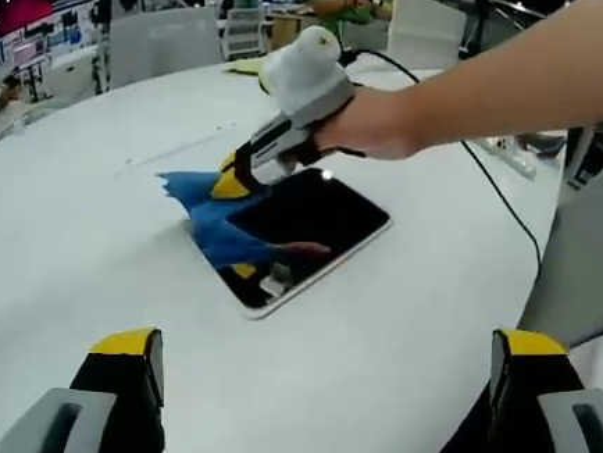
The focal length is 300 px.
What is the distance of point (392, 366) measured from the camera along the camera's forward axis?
0.804 ft

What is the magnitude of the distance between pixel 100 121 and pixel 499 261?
908 mm

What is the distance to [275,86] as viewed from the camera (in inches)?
9.12

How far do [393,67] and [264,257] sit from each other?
108.4 cm

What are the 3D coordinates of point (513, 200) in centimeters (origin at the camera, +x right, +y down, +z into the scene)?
(39.5, -4.2, 44.7)

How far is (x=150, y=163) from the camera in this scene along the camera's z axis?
46.8cm

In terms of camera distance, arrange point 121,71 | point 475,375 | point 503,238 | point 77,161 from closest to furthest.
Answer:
point 475,375, point 503,238, point 77,161, point 121,71

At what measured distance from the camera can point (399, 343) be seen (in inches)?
10.33

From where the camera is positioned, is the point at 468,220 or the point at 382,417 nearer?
the point at 382,417

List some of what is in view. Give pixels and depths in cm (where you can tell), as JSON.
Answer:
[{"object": "round white table", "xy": [81, 253], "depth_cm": 31.1}, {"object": "blue cleaning cloth", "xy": [199, 206], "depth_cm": 31.6}, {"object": "black cable", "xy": [493, 184]}, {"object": "dark rectangular mirror", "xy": [300, 239]}]

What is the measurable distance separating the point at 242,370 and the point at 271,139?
0.219 metres

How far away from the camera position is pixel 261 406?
8.48 inches

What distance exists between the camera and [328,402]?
0.724 ft

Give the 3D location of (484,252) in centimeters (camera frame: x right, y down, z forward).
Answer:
(25.2, 4.0, 35.3)

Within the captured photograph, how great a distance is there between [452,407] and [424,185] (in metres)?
0.352

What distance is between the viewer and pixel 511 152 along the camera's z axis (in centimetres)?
54.8

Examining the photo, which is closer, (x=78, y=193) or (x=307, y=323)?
(x=307, y=323)

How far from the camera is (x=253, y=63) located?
99.5 centimetres
